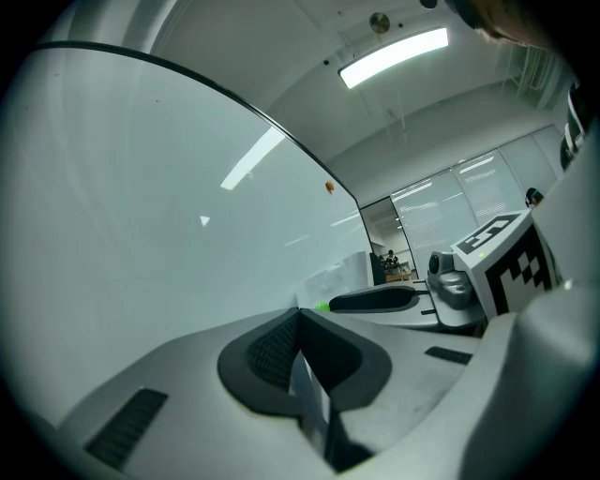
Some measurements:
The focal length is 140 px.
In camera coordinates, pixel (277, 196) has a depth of 16 cm.
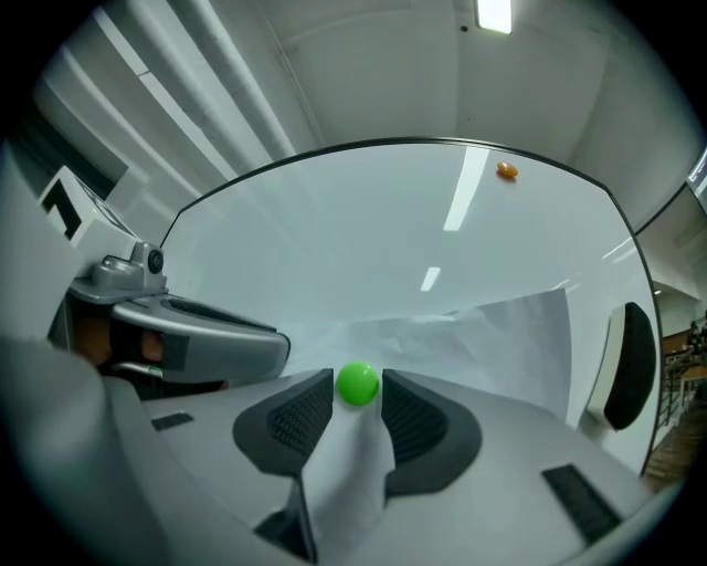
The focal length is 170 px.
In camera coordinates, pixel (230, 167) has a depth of 54 cm.
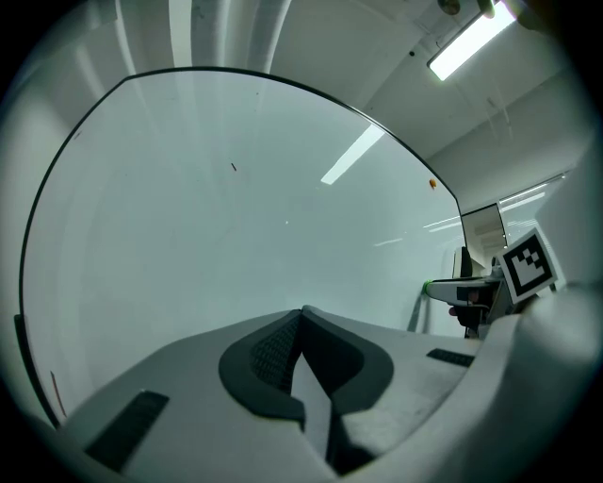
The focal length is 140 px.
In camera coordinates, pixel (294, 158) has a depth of 15 cm.
